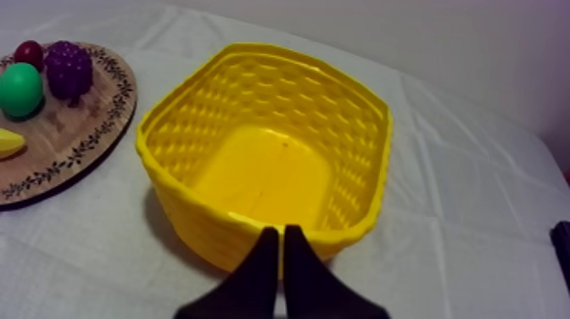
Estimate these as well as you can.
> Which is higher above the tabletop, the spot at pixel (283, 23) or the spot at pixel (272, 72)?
The spot at pixel (272, 72) is higher.
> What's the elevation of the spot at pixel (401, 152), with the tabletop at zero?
It's 0 millimetres up.
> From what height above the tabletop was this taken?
It's 262 millimetres up.
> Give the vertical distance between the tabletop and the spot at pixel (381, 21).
Its height is 82 millimetres.
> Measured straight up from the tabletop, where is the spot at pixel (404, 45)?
It's 53 millimetres up.
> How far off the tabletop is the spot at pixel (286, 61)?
It's 92 millimetres up.
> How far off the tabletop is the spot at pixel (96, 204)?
It's 0 millimetres up.
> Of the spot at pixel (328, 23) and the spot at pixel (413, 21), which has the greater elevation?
The spot at pixel (413, 21) is higher.
